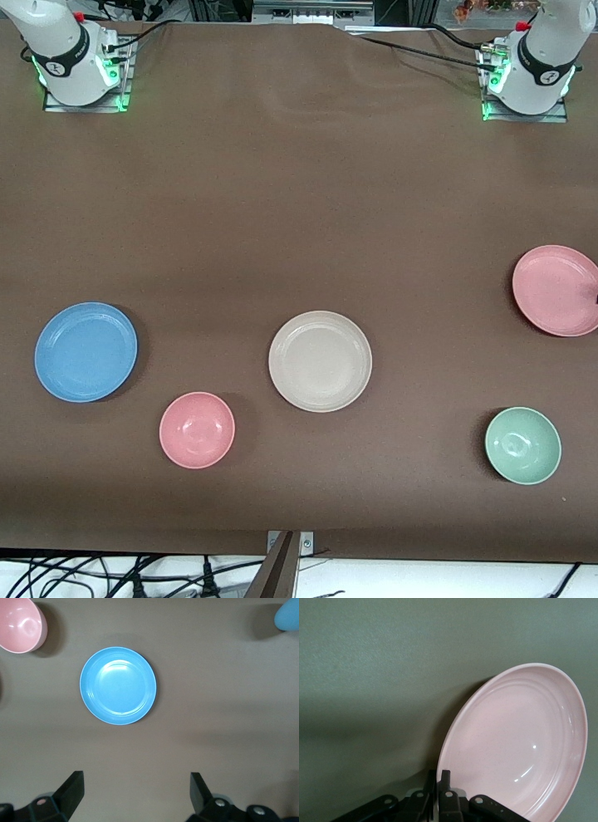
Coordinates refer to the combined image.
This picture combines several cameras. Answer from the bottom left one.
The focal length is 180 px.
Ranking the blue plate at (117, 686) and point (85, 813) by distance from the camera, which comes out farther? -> point (85, 813)
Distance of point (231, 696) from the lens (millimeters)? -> 459
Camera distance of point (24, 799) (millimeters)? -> 600
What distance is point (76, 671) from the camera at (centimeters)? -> 48.5
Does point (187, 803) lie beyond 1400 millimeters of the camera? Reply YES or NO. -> NO
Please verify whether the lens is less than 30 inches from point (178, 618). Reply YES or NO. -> YES
